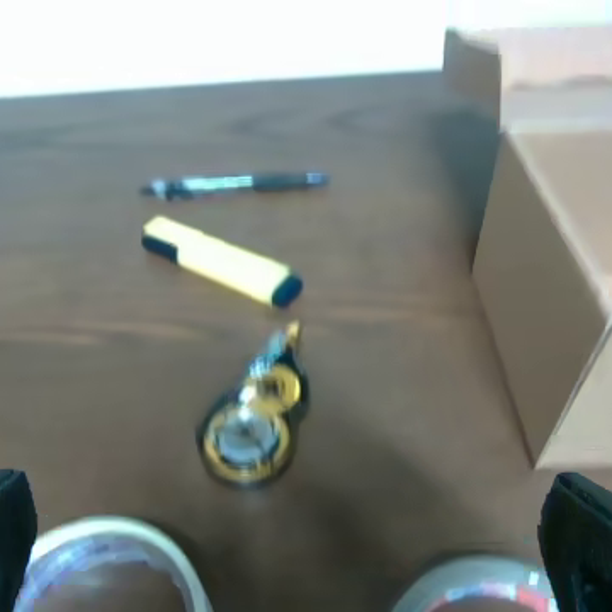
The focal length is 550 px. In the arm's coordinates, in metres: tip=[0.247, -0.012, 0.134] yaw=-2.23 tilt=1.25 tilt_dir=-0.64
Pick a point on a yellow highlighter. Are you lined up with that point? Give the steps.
Yellow highlighter: at (254, 274)
Where the gripper would land if it went straight down: below the picture
Gap right in the picture ≈ -0.025 m
Gap up in the picture ≈ 0.209 m
Picture right, in the arm's axes = (cos(yaw), sin(yaw)) = (cos(-2.23), sin(-2.23)) = (-0.612, -0.790)
Picture up, in the arm's axes = (-sin(yaw), cos(yaw)) = (0.790, -0.612)
Move = gap right × picture right + gap up × picture up = -0.025 × (-0.612, -0.790) + 0.209 × (0.790, -0.612) = (0.180, -0.108) m
Target = tip + move = (0.247, -0.012) + (0.180, -0.108) = (0.427, -0.120) m
Distance to move = √(0.180² + (-0.108)²) = 0.210 m
Lined up (within 0.02 m)? 0.210 ≥ 0.02, so no
